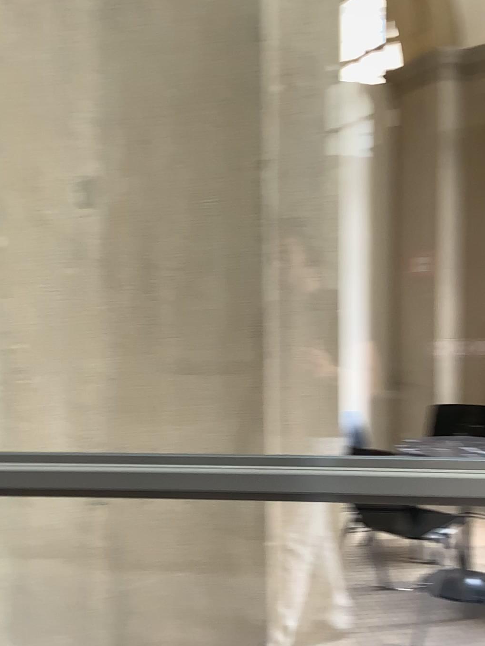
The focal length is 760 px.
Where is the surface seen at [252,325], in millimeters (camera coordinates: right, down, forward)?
(23, 6, 1753)

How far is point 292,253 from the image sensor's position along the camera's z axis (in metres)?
1.90

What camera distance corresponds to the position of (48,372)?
70.6 inches

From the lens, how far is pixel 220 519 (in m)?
1.76

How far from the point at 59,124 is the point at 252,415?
807 millimetres

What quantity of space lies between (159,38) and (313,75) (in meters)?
0.39

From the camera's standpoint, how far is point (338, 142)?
1.90 metres

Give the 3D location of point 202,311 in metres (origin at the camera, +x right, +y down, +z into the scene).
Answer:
(-0.09, -0.03, 1.76)

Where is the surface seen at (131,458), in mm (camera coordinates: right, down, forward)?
(-204, 248, 1378)

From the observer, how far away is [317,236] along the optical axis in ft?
6.28

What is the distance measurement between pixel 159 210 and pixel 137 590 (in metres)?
0.90

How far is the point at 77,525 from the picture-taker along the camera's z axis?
1797mm

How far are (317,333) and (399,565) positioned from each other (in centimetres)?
253

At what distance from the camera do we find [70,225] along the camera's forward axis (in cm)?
178

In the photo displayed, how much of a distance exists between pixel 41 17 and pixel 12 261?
56 centimetres

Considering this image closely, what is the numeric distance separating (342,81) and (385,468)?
102cm

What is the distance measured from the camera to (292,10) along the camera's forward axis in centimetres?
190

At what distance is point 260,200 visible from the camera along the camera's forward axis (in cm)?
175

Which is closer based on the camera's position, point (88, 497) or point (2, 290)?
point (88, 497)
